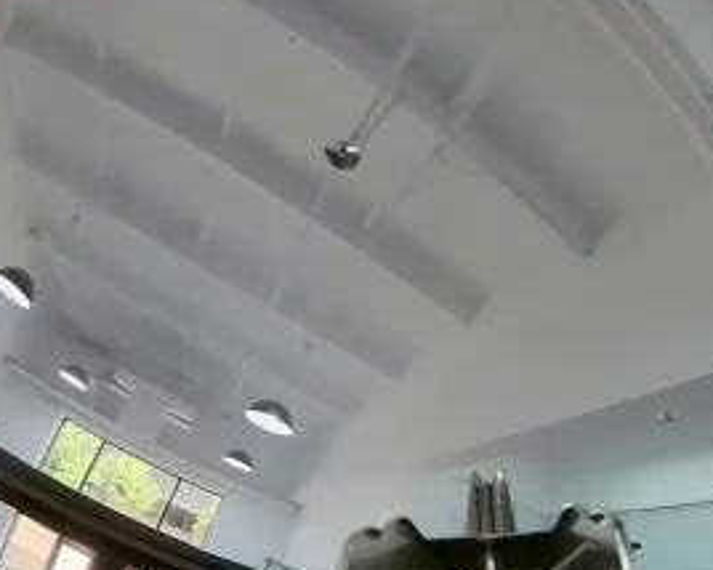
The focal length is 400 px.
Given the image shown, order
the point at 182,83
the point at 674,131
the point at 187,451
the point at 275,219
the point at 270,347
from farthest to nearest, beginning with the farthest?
1. the point at 187,451
2. the point at 270,347
3. the point at 275,219
4. the point at 182,83
5. the point at 674,131

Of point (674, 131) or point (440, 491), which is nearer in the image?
point (674, 131)

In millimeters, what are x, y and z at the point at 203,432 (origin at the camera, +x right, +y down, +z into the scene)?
(-2666, 2321, 6554)

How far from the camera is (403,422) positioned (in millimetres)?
3854

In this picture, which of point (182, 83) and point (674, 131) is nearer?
point (674, 131)

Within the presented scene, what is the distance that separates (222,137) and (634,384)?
139.86 inches

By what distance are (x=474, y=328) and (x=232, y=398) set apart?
4460mm

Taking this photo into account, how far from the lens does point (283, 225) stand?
3979 mm

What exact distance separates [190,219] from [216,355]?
219.3 cm

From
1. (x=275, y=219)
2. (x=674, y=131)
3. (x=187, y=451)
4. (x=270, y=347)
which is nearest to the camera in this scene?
(x=674, y=131)

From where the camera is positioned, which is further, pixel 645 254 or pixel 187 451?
pixel 187 451

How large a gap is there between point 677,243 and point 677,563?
262.9 centimetres

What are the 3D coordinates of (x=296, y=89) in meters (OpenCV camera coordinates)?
(-0.456, -1.387, 2.974)

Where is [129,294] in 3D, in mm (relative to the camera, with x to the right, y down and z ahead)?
(-2967, -3, 5323)

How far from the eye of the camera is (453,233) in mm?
3330

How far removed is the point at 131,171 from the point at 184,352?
287.1 centimetres

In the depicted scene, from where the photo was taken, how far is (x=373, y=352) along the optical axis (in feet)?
15.58

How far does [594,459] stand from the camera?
3322 mm

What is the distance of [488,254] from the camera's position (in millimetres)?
3309

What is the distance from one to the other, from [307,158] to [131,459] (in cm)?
593.8

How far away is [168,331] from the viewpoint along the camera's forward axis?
19.063ft

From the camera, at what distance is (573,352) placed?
2189mm

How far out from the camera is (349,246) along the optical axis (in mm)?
3821
